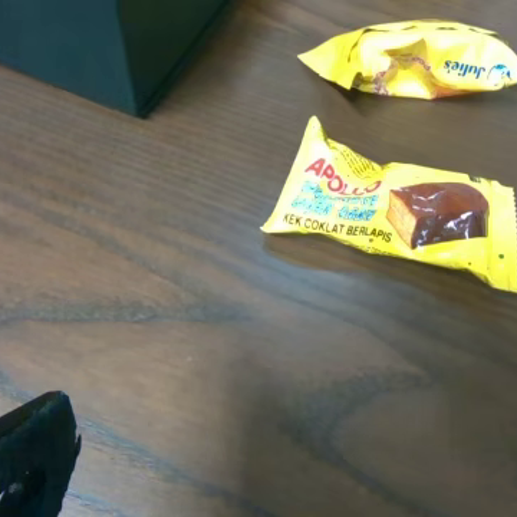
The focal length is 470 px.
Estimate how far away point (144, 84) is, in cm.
21.8
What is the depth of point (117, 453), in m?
0.160
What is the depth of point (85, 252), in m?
0.192
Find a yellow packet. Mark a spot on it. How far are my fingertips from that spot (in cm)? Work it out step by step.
Where the fingertips would meet: at (292, 427), depth ≈ 9.5 cm
Yellow packet: at (422, 214), depth ≈ 19.5 cm
Forward = object depth - fingertip depth = 19.5 - 9.5 = 10.0 cm
Right of the fingertips ≈ 5.4 cm
Down from the fingertips ≈ -5.2 cm
Total distance = sqrt(forward^2 + right^2 + down^2) = sqrt(10.0^2 + 5.4^2 + (-5.2)^2) = 12.5 cm
